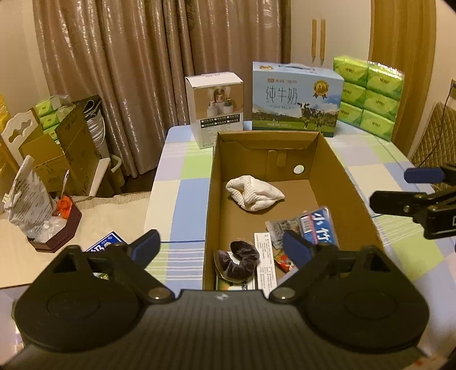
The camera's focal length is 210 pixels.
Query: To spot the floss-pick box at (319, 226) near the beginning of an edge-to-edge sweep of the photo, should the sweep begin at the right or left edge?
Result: Right.
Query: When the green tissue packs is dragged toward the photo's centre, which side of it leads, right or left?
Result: Left.
